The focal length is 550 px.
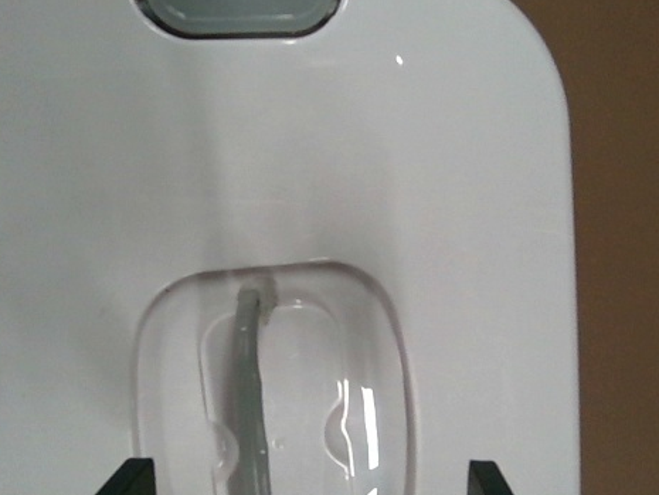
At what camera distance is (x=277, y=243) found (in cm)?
18.6

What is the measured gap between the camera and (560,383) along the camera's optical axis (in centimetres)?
20.6

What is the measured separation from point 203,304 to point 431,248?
0.081 m

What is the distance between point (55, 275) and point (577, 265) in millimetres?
323

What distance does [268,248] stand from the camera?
0.608ft

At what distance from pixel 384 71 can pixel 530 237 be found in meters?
0.079

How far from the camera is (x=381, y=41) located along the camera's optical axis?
0.615 feet

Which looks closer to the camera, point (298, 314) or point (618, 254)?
point (298, 314)

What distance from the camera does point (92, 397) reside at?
179 mm

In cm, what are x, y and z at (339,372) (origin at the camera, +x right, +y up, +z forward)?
(0.4, -4.4, 19.2)

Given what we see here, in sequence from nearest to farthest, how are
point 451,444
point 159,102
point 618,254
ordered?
point 159,102
point 451,444
point 618,254

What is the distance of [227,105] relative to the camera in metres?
0.181

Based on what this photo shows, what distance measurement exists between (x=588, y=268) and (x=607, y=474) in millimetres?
151

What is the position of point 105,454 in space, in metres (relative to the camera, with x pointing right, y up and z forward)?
(-0.075, -0.069, 0.181)

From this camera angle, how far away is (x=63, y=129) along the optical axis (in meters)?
0.174

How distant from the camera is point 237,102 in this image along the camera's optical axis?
0.181 meters

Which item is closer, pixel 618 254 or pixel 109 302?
pixel 109 302

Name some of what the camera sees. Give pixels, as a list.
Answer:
- clear recessed handle [250, 407]
